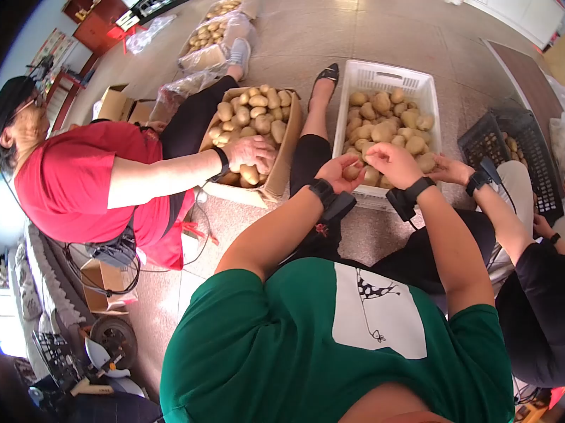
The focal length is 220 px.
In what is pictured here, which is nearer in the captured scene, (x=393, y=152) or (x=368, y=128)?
(x=393, y=152)

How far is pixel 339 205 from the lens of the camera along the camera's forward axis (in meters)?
0.394

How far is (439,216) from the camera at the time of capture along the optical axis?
0.293m

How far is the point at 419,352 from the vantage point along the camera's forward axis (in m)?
0.167

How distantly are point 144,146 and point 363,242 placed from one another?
825 millimetres

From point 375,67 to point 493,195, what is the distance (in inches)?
23.03

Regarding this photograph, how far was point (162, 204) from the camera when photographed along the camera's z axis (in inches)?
23.02

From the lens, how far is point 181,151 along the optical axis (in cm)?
66.3

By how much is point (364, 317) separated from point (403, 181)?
25.2 cm

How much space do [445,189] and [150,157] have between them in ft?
3.531

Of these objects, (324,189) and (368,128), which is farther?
(368,128)

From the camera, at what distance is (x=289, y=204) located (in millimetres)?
387

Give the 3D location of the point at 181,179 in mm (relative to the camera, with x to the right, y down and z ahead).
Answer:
(-232, -71, 456)

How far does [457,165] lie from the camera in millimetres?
363

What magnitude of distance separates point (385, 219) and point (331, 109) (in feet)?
1.686

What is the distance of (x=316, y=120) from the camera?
0.729 metres

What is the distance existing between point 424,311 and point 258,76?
125.4cm

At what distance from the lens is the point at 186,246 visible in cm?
95.2

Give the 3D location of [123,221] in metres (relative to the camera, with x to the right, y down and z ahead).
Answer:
(-0.443, 0.030, 0.482)

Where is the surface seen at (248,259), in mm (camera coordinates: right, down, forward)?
(-53, 73, 327)
